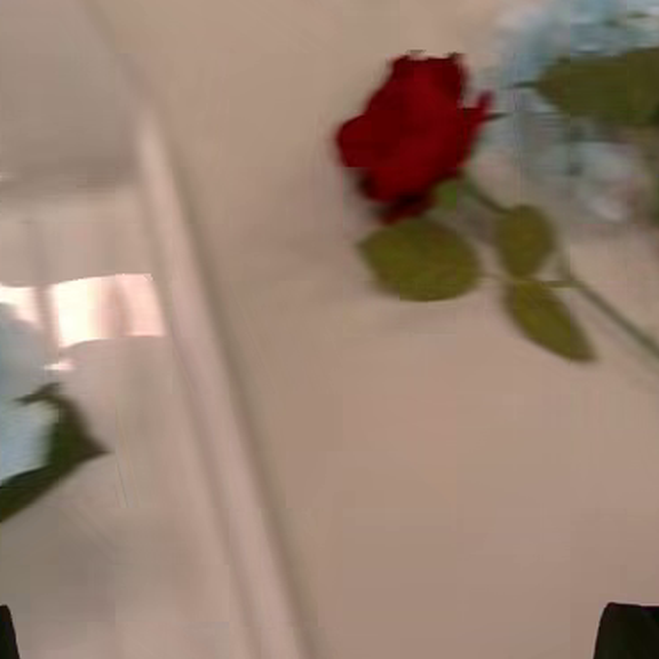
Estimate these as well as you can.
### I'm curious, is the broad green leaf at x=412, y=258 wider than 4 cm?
yes

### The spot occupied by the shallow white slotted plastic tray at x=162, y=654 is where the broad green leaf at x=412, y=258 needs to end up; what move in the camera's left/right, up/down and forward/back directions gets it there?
left: 11.4 cm, down: 16.4 cm, back: 8.4 cm

